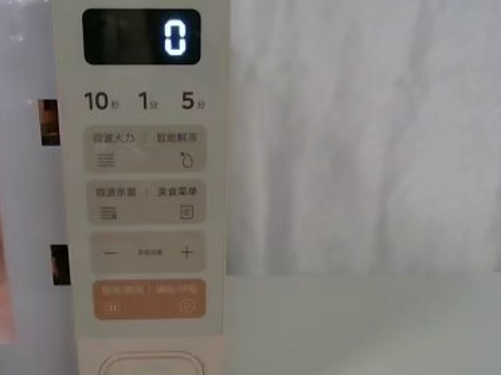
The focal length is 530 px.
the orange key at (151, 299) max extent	5.8 cm
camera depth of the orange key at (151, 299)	27.8 cm
